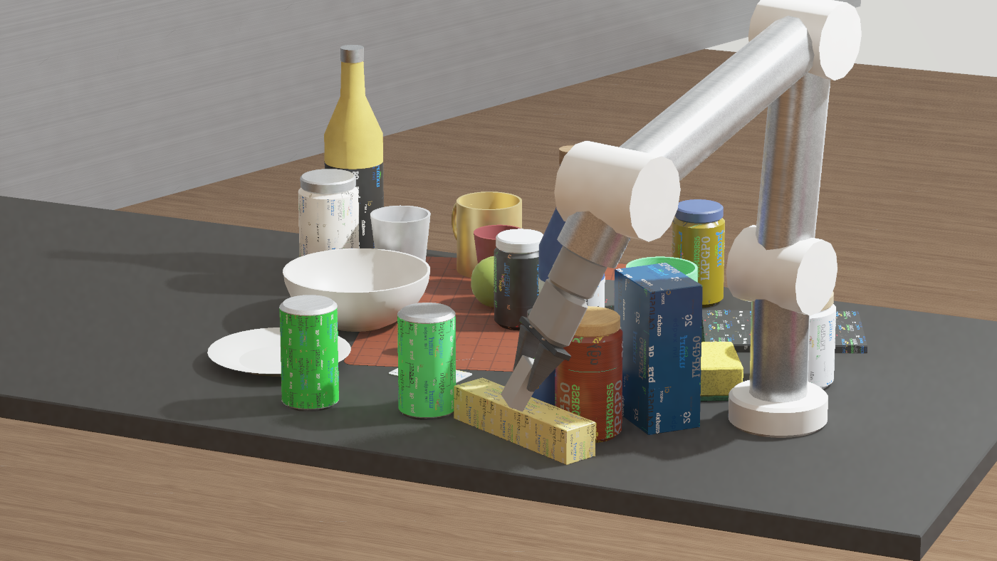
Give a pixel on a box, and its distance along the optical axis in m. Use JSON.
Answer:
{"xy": [660, 347], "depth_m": 3.493}

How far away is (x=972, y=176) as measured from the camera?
732.6cm

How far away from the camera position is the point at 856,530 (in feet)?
10.705

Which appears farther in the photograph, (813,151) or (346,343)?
(346,343)

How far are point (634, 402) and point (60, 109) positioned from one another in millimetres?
3573

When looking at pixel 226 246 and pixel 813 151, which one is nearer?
pixel 813 151

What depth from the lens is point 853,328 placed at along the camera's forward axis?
3846mm

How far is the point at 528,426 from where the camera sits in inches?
136.58

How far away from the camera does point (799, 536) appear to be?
3291mm

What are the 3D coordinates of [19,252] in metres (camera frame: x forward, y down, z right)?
(4.186, -0.038, -0.640)

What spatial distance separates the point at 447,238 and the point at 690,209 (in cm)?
295.2

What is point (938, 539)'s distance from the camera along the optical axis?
5214 millimetres

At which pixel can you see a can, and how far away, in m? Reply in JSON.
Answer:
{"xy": [426, 360], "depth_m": 3.541}

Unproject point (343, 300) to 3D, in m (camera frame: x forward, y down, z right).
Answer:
(3.803, 0.025, -0.188)

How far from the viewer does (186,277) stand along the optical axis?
4.081 metres

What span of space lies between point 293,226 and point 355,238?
2.968 metres

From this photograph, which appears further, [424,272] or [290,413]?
[424,272]

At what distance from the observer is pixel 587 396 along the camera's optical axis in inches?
136.71

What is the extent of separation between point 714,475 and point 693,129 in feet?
1.394
